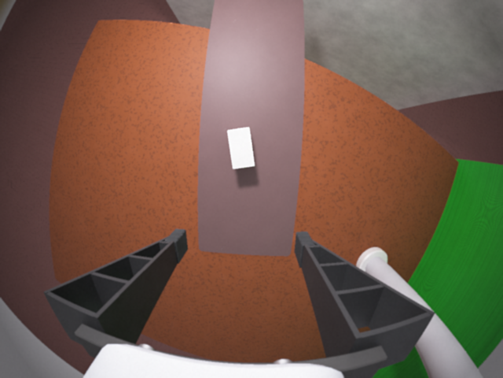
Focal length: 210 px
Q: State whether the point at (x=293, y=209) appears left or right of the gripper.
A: right
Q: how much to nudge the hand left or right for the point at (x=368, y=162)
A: right: 267 mm
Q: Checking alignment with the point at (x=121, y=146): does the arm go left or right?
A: left
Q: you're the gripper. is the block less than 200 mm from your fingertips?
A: no
